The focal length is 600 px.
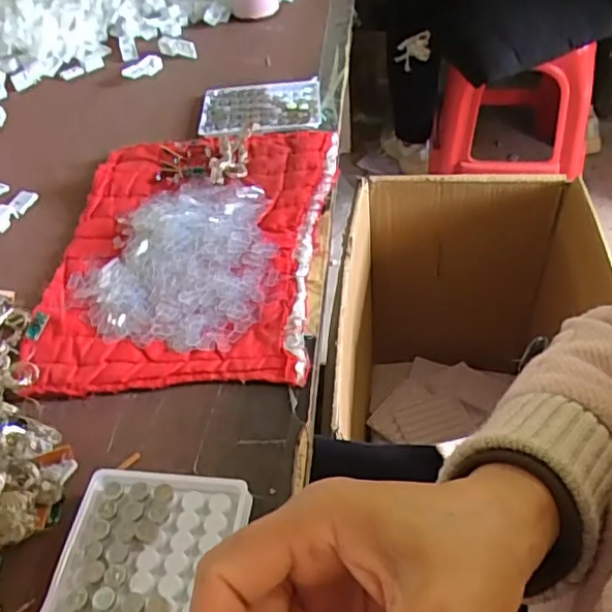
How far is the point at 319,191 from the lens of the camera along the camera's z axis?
0.541m

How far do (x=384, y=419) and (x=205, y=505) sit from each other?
0.783 m

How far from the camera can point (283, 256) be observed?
49.1cm

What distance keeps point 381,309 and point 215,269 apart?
673 millimetres

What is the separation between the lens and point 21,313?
0.474 metres

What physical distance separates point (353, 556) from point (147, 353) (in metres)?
0.279

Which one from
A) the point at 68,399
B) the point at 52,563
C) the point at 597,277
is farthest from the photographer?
the point at 597,277

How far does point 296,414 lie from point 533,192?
65.3cm

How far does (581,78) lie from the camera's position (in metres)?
1.310

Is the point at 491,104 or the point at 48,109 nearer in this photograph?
the point at 48,109

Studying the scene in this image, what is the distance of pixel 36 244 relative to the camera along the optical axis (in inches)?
21.16

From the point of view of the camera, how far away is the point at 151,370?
0.426m

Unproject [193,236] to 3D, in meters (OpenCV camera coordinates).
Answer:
(-0.095, -0.059, 0.504)

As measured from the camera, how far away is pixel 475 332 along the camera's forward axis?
1.137 metres

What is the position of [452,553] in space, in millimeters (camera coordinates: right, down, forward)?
(47, 79, 191)

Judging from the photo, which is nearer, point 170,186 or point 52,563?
point 52,563

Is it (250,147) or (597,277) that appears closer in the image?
(250,147)

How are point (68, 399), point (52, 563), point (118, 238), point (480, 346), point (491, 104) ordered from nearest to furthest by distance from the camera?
point (52, 563) → point (68, 399) → point (118, 238) → point (480, 346) → point (491, 104)

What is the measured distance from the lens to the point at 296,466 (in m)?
0.370

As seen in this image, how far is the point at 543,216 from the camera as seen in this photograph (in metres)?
0.938

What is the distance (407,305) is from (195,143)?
60.6cm

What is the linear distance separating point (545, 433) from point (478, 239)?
0.768 meters

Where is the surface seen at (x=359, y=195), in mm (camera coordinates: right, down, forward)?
(79, -163, 885)
